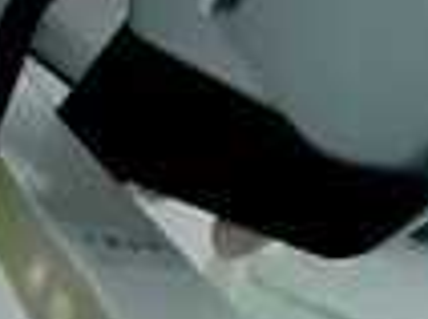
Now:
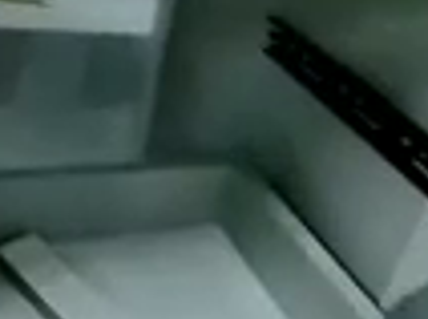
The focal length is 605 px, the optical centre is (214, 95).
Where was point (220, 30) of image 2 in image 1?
out of view
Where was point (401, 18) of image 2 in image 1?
out of view
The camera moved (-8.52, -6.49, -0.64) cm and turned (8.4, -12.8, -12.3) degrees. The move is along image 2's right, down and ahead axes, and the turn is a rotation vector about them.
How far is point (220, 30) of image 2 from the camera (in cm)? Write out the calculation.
In image 1: out of view, so can't triangulate
Depth ≈ 54.1 cm
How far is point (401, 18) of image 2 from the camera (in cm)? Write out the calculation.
In image 1: out of view, so can't triangulate
Depth ≈ 36.1 cm
